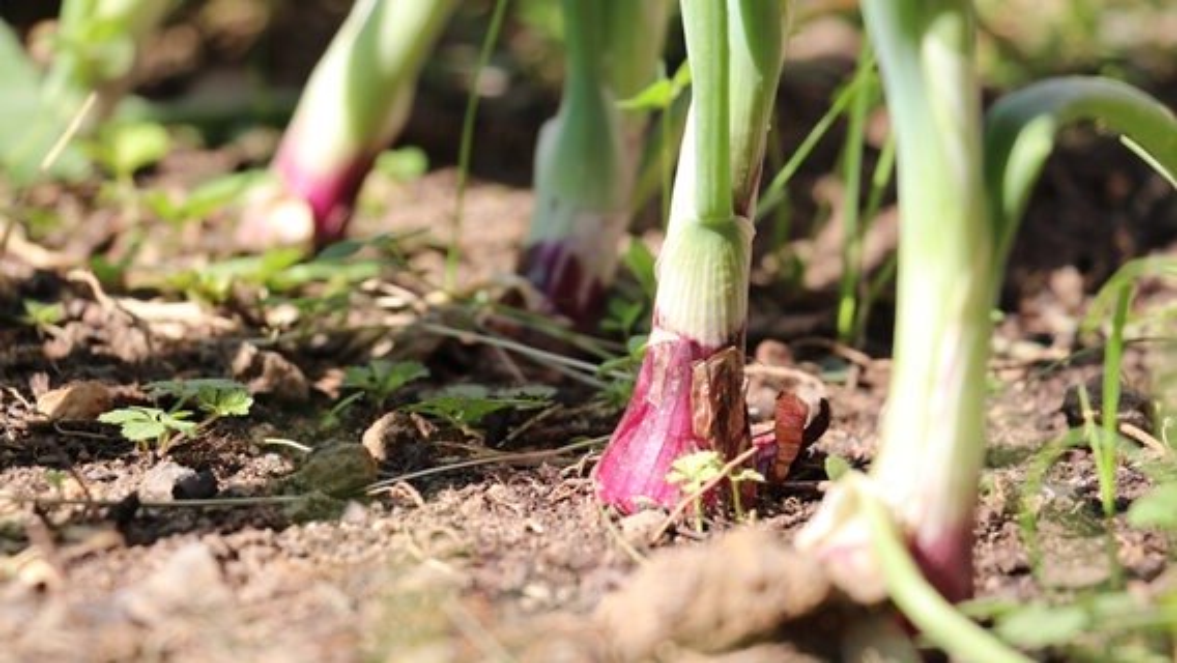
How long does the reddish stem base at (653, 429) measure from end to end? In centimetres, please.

3.1

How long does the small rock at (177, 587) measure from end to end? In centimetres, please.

1.6

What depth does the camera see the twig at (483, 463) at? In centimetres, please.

47.9

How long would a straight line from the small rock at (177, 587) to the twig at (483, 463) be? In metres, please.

0.081

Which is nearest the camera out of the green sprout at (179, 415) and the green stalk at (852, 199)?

green sprout

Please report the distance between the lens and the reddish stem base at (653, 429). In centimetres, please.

45.3

